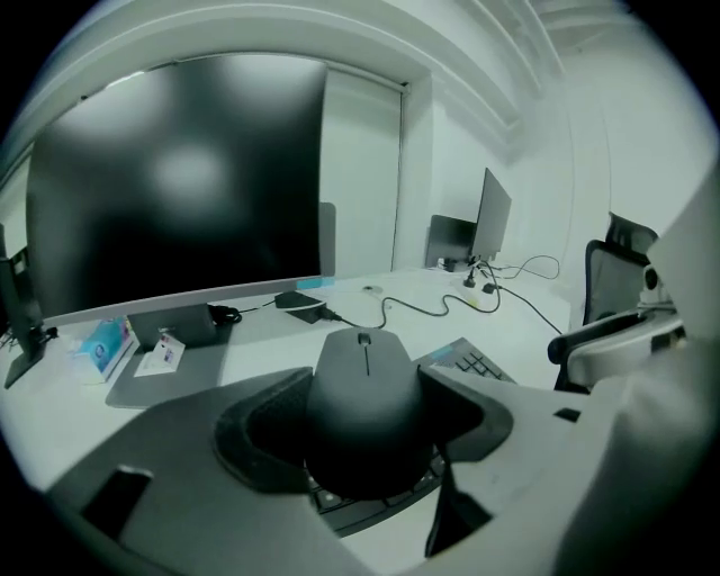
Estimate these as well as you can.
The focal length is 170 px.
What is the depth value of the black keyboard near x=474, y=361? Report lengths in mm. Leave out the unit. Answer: 216
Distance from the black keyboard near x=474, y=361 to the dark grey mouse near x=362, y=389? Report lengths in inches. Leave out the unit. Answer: 8.8
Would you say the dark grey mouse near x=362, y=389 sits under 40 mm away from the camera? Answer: No
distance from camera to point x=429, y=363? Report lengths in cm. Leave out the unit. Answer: 21.3
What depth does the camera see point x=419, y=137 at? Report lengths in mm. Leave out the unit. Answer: 645
